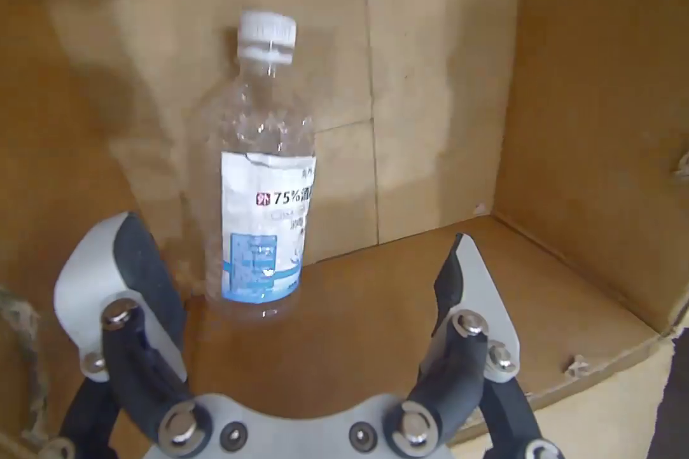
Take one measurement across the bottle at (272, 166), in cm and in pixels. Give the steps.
Physical size ≈ 5.7 cm
Edges: (206, 163), (314, 169)
Apparent size = √((314 − 206)² + (169 − 163)²) = 108 px
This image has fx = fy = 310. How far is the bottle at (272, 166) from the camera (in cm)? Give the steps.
Distance from the camera = focal length × physical size / apparent size = 310 × 5.7 / 108 = 16.4 cm
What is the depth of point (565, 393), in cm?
14.1
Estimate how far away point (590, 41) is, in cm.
16.3
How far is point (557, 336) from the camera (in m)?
0.163
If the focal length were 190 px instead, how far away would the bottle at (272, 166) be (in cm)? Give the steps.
Distance from the camera = focal length × physical size / apparent size = 190 × 5.7 / 108 = 10.0 cm
